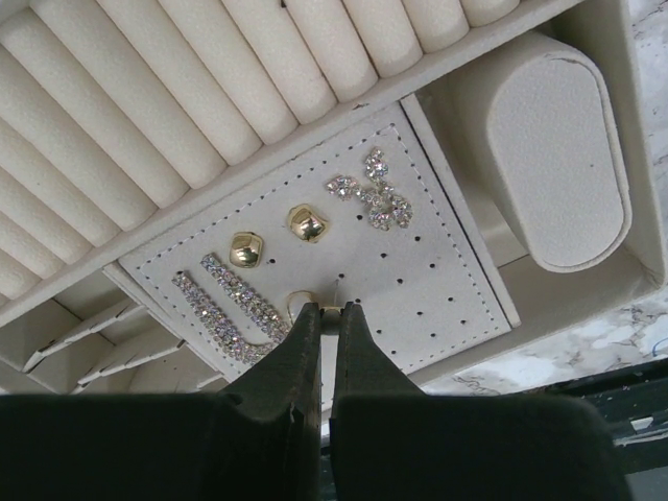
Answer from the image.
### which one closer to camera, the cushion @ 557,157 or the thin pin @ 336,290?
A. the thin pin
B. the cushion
B

